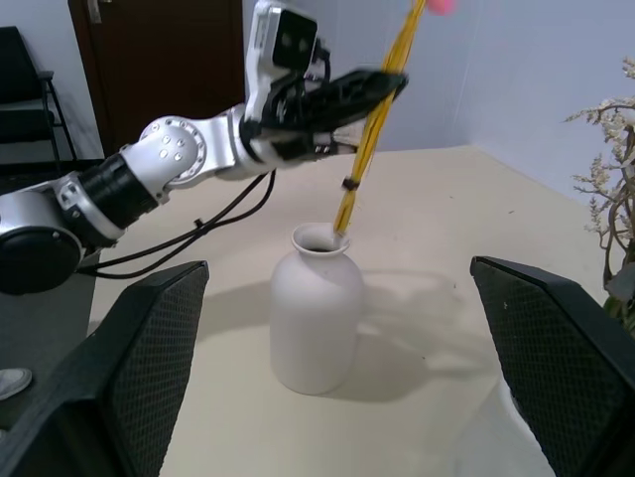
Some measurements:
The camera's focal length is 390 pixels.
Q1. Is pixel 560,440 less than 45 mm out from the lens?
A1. no

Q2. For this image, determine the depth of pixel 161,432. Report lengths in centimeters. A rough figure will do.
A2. I'd estimate 7 cm.

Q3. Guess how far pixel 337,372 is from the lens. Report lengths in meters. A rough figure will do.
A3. About 0.33 m.

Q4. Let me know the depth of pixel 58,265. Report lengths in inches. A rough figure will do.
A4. It's roughly 11 in from the lens.

